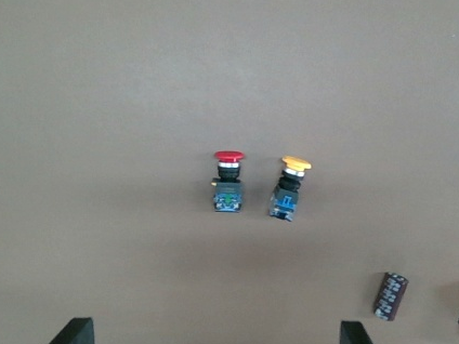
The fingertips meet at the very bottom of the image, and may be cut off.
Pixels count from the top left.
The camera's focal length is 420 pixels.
* **the red-capped button observed depth (inches):** 21
